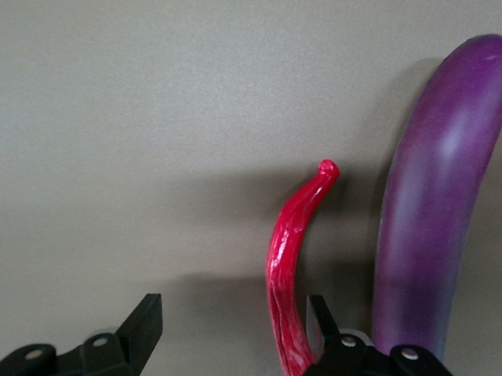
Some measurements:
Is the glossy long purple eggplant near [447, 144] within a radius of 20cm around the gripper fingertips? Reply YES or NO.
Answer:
YES.
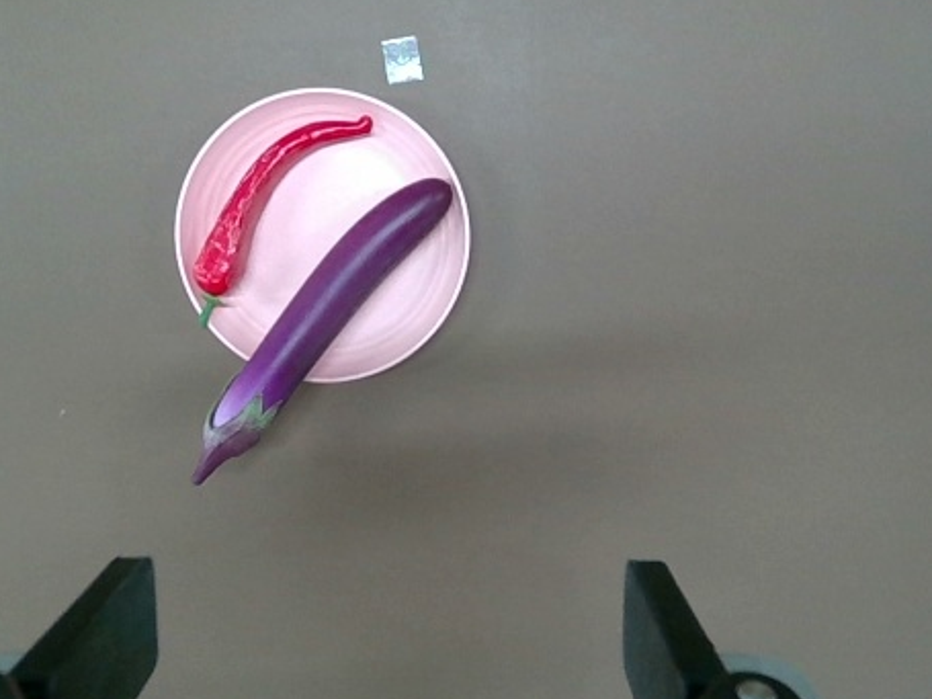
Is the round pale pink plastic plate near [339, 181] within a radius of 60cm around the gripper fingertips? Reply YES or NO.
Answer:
YES.
